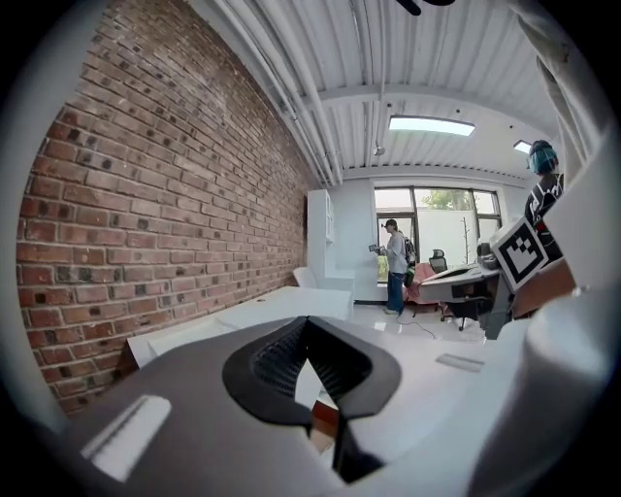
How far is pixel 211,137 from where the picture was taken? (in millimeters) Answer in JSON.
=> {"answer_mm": 586}
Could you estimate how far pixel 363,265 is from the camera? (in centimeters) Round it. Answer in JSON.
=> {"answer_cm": 291}
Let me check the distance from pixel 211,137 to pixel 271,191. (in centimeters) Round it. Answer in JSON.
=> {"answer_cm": 66}
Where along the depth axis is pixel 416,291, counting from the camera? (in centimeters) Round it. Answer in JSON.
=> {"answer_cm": 213}
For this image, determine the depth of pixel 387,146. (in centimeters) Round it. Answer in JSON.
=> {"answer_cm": 215}
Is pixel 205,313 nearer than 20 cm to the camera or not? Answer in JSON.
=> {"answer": false}
